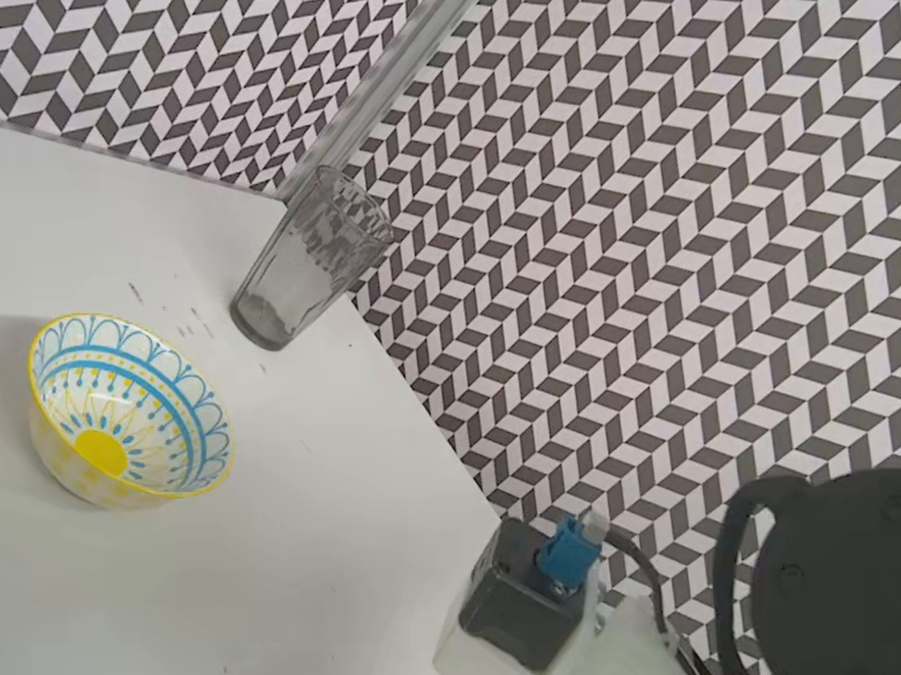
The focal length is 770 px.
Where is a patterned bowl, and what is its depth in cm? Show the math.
Location: (130, 424)
Opposite edges: (128, 322), (133, 507)
Apparent size = √((133 - 128)² + (507 - 322)²) = 185 px
Real size ≈ 11.3 cm
Distance = focal length × real size / apparent size = 770 × 11.3 / 185 = 47.0 cm
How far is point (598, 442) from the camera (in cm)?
78.0
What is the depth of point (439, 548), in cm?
66.9
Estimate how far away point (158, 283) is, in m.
0.626
